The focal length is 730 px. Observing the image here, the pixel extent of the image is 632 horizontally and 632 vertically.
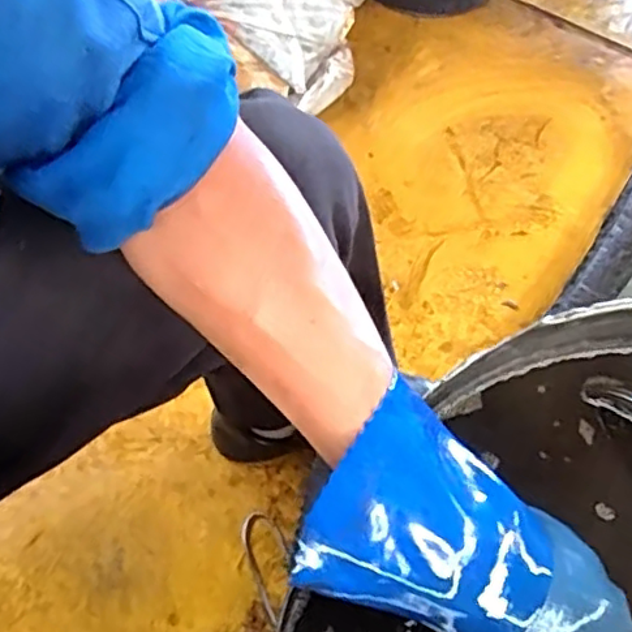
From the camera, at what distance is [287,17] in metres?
1.10

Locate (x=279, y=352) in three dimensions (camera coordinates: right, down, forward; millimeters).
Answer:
(-17, 17, 351)

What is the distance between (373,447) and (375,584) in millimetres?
61

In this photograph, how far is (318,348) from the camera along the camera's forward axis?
35.3 centimetres

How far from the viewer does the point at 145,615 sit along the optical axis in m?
0.79

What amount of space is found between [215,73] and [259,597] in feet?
2.06

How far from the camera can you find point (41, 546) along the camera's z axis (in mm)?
831

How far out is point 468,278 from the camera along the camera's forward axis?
3.312ft

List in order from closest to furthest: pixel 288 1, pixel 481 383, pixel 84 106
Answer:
pixel 84 106
pixel 481 383
pixel 288 1

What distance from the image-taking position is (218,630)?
2.579ft

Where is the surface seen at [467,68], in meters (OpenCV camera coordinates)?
(0.258, -0.423, 1.220)

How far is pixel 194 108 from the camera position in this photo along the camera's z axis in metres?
0.32

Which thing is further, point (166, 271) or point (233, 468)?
point (233, 468)

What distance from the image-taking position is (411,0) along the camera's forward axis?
4.285 feet

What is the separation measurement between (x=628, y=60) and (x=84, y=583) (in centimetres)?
115.8

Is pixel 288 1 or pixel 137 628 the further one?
pixel 288 1

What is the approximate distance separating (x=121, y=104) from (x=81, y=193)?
0.148 ft

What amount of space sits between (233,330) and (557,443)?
28.2 cm

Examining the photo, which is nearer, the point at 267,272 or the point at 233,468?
the point at 267,272

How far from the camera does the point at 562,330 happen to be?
1.712 feet

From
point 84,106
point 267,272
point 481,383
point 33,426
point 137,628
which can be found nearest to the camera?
point 84,106

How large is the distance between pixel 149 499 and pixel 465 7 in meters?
1.03

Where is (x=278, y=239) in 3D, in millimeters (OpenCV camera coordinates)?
(-18, -38, 354)
